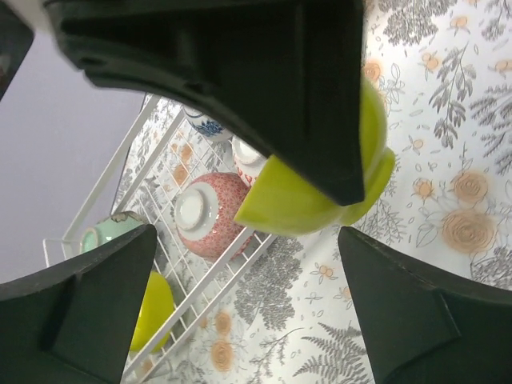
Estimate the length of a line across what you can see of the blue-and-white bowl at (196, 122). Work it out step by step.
True span ~ 6.8 cm
Opposite edges: (183, 109), (225, 139)
Span in the image = sqrt((225 - 183)**2 + (139 - 109)**2) = 52 px
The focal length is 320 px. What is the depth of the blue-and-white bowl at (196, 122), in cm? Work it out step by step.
Distance = focal length * true span / span in the image = 320 * 6.8 / 52 = 41.8 cm
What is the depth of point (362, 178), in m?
0.131
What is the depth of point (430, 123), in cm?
32.1
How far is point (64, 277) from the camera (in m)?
0.084
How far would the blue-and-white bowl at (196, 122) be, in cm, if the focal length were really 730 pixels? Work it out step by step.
Distance = focal length * true span / span in the image = 730 * 6.8 / 52 = 95.5 cm
